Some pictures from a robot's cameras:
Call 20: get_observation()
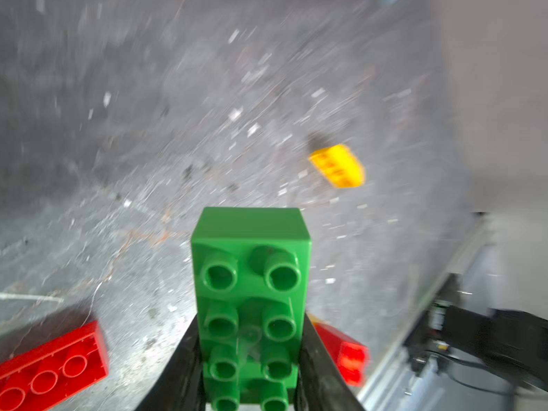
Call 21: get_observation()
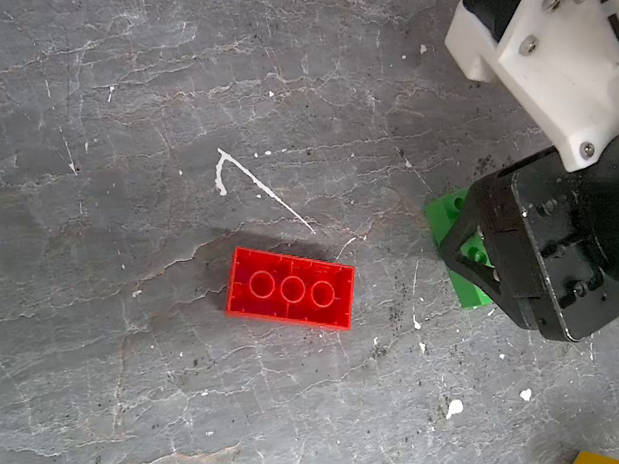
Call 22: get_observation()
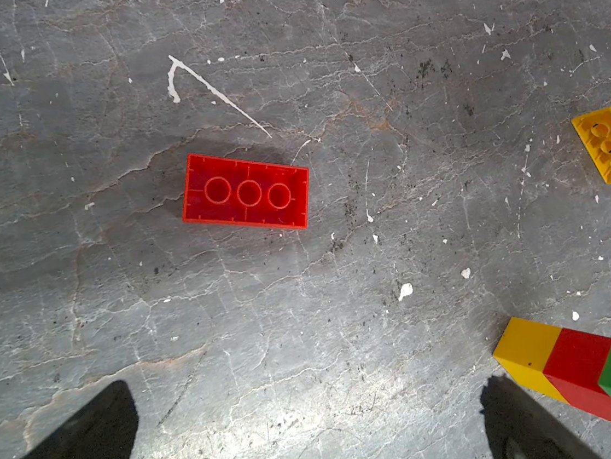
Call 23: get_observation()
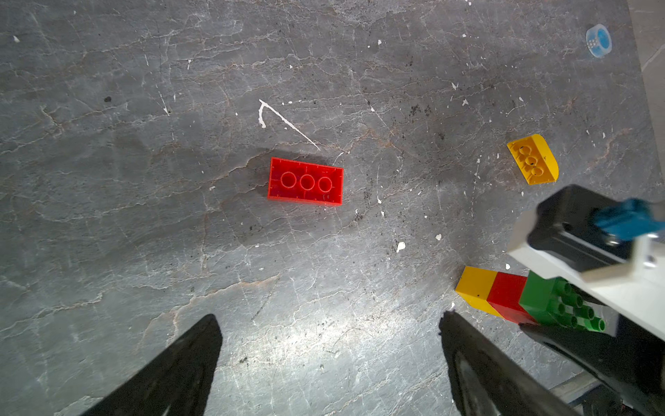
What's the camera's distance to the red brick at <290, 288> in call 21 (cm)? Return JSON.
{"value_cm": 23}

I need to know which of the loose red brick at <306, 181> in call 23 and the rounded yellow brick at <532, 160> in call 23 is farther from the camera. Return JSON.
{"value": "rounded yellow brick"}

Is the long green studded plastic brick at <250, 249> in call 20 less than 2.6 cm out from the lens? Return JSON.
{"value": false}

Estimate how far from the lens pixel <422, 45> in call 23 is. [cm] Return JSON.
{"value_cm": 29}

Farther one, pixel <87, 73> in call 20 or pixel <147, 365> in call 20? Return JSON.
{"value": "pixel <147, 365> in call 20"}

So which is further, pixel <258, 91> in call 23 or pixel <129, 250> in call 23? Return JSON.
{"value": "pixel <258, 91> in call 23"}

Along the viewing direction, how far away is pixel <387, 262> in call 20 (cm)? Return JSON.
{"value_cm": 39}

